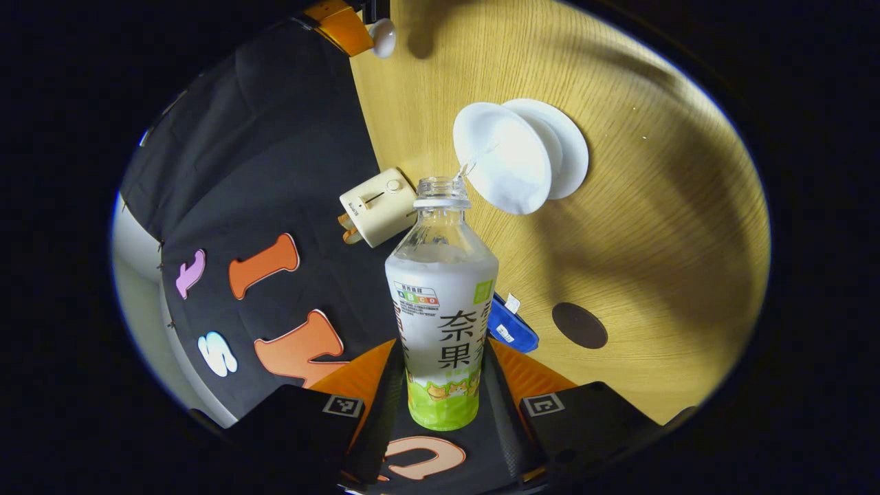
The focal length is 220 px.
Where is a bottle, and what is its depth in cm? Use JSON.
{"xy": [441, 263], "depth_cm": 9.2}
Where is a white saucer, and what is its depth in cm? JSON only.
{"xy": [569, 174], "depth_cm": 15.6}
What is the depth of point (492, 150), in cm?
17.2
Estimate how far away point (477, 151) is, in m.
0.176
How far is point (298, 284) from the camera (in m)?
0.583
